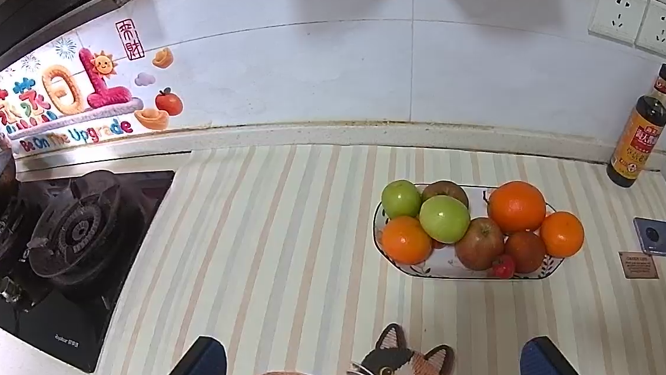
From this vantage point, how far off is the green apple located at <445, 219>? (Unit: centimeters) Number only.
41.8
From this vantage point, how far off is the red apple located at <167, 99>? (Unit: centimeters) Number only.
56.2
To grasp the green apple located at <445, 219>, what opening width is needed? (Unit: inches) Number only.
2.4
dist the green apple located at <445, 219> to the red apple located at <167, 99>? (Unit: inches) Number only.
21.2
